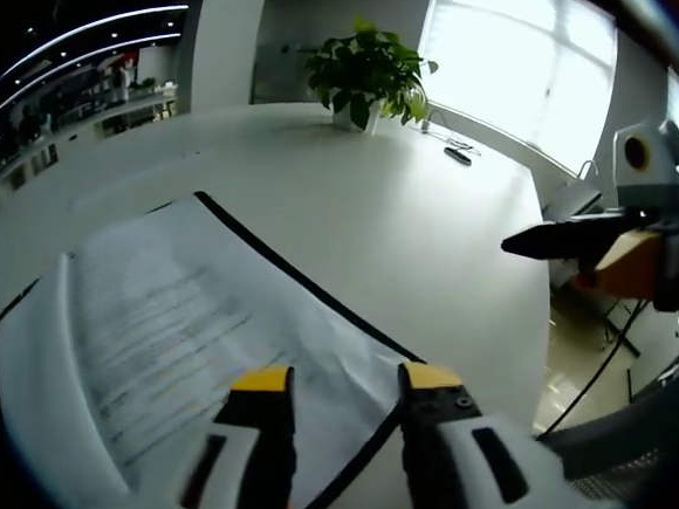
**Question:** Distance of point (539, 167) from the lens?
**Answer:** 144 centimeters

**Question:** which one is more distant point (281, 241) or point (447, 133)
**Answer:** point (447, 133)

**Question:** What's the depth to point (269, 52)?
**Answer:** 237 centimeters

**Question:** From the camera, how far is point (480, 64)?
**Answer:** 138 centimeters

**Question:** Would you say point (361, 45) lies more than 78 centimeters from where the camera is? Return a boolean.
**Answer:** false

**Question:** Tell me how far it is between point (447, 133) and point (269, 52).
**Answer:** 283 centimeters

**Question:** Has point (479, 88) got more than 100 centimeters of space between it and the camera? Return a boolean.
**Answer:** true

